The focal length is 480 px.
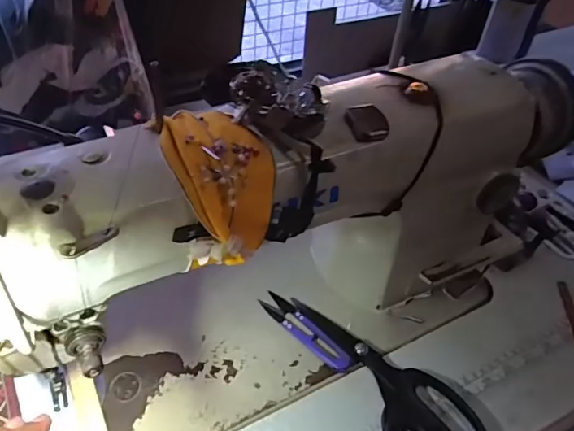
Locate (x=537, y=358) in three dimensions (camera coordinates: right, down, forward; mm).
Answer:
(225, 128, 455)

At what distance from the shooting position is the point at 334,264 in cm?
48.1

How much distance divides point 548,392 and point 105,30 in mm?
1397

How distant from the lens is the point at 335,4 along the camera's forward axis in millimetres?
1897

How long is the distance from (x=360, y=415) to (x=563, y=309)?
243 mm

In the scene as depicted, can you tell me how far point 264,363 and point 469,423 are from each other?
0.562 ft

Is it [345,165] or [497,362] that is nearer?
[345,165]

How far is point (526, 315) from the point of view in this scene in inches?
19.08

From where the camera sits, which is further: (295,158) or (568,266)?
(568,266)

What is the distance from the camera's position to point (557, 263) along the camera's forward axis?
1.748 ft

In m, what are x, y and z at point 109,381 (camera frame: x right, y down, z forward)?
(-0.149, 0.139, 0.401)

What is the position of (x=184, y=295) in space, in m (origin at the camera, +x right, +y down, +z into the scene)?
(-0.101, 0.078, 0.470)

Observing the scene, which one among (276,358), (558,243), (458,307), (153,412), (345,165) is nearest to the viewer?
(345,165)

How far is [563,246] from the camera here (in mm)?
556

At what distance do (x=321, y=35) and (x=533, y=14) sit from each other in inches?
55.81

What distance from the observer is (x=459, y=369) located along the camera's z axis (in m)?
0.446

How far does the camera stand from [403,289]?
0.469 m

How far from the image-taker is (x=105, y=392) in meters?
0.395

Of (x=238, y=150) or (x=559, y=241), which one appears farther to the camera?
(x=559, y=241)

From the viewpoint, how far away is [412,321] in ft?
1.535

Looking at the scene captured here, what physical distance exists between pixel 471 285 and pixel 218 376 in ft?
0.890

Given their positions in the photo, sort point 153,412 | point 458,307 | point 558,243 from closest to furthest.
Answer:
point 153,412 < point 458,307 < point 558,243

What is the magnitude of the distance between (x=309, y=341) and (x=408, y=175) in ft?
0.606
